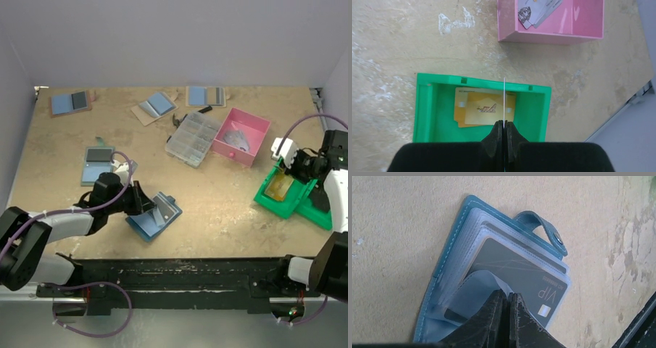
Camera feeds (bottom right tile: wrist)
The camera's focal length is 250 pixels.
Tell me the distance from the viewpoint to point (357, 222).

12.8 cm

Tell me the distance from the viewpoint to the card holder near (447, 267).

15.5 cm

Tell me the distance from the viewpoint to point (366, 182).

13.0 cm

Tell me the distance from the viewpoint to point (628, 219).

30.7 cm

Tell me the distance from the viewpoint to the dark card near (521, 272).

16.7 cm

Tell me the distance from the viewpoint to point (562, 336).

23.7 cm

